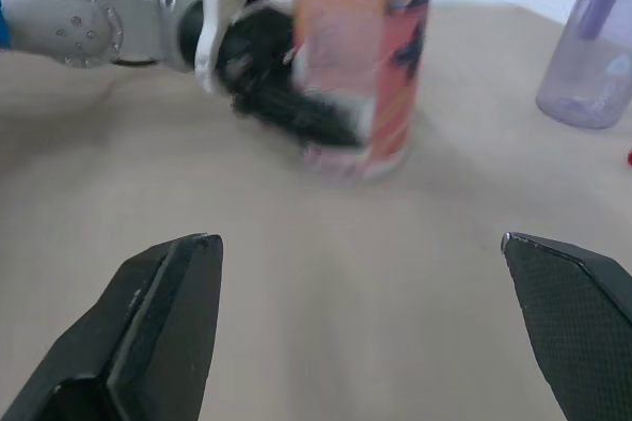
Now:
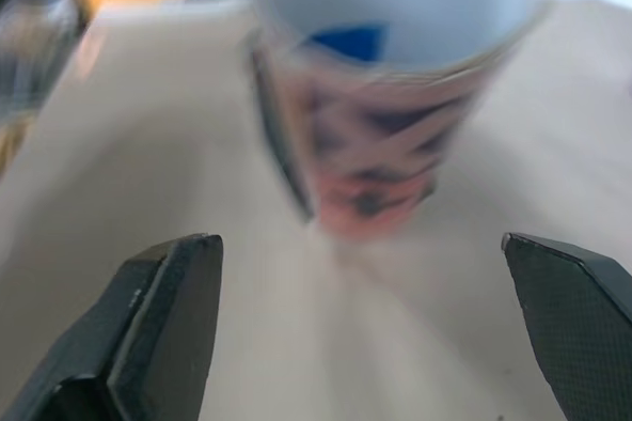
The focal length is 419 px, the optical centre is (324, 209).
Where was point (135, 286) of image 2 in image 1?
on the gripper
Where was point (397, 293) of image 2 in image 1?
[231, 362]
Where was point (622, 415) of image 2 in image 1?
on the gripper
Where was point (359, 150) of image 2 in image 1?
moved
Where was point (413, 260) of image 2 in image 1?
[264, 313]
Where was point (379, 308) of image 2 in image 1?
hidden
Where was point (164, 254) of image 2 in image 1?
on the gripper
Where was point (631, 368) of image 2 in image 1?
on the gripper
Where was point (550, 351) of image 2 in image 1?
on the gripper
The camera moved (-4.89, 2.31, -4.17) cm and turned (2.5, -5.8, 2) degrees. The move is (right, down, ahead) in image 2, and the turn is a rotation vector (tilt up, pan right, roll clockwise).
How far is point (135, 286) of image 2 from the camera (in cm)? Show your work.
Match in image 1: it moves with the camera, so can't triangulate
Depth by eye ≈ 6.7 cm
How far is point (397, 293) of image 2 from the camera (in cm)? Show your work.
Match in image 1: (231, 362)
Lens distortion: small
With the camera's turn undone = (231, 362) rotated by (-2.5, 5.8, -2) degrees = (279, 383)
Parallax in x = 279 − 397 = -118 px
Pixels from centre = 279 − 324 = -45 px
Depth = (focal length × move right − pixels from centre × move ahead) / parallax = (419 × (-4.89) − (-45) × (-4.17)) / (-118) = (-2048.91 − 187.65) / (-118) = -2236.56 / (-118) = 19.0 cm
